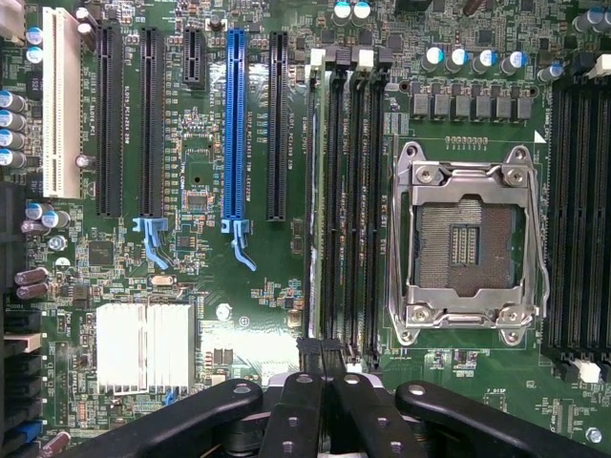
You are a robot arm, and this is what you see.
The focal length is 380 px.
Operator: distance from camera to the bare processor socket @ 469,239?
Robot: From the lens, the bare processor socket @ 469,239 is about 18.9 cm away.
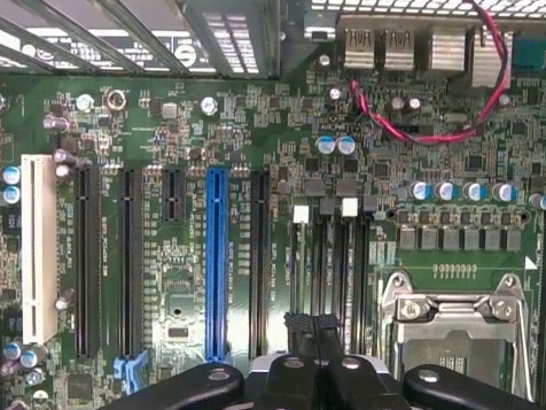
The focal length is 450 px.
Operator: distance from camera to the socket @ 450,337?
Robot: From the lens, the socket @ 450,337 is about 21.9 cm away.
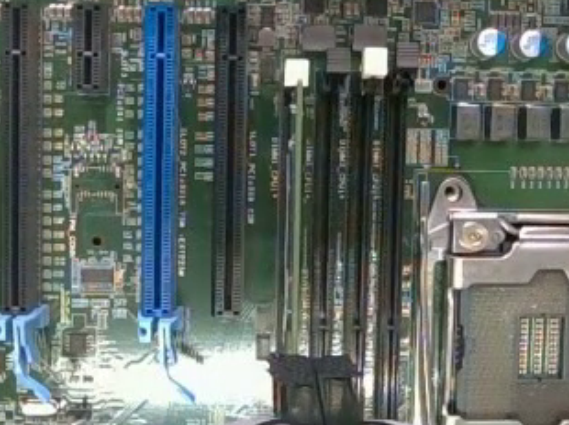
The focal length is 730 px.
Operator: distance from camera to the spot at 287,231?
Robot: From the lens, the spot at 287,231 is about 21.9 cm away.
